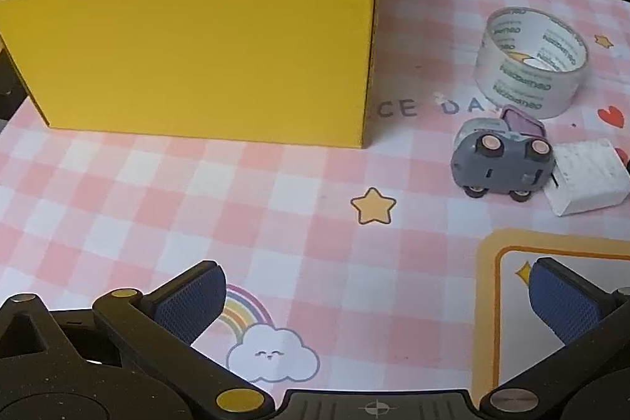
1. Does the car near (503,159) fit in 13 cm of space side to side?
yes
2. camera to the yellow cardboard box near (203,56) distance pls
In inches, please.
It's roughly 9.4 in from the lens.
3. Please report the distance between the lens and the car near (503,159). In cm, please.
Maybe 26.0 cm.
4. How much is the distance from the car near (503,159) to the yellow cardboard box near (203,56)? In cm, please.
Around 17.8 cm.
